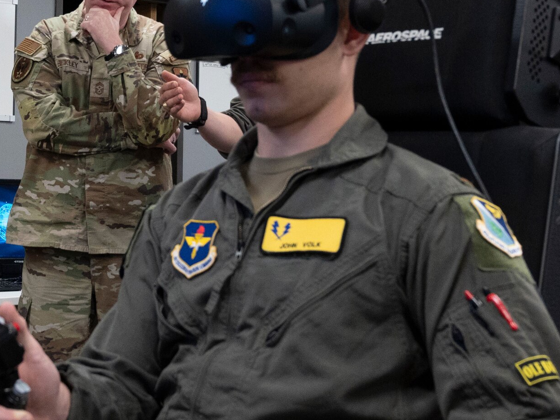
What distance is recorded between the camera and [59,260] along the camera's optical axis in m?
2.22

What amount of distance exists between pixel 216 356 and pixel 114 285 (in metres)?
1.23

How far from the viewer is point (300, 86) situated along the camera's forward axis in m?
1.08

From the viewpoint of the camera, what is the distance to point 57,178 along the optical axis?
7.33 feet

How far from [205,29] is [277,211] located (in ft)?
0.81

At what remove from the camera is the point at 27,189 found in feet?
7.34

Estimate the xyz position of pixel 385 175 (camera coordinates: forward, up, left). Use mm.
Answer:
(1067, 42, -130)

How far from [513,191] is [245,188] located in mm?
364

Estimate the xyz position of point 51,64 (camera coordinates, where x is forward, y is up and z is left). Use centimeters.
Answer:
(227, 39, 61)

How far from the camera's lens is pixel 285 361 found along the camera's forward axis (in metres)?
1.00

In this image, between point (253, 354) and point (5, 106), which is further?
point (5, 106)

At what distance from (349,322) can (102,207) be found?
4.40 feet

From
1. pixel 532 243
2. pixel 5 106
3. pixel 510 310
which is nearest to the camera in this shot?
pixel 510 310

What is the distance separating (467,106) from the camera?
3.96ft

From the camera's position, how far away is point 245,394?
1006mm

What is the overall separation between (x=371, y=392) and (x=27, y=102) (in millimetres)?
1510

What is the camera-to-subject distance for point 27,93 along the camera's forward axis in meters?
2.22

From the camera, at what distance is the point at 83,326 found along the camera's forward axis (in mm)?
2216

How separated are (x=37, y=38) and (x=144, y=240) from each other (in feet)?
4.00

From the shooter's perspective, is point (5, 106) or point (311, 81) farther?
point (5, 106)

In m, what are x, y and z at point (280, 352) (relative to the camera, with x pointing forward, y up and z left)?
(1.01, -0.17, 0.00)

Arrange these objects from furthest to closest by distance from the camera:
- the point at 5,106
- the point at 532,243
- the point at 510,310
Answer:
the point at 5,106, the point at 532,243, the point at 510,310
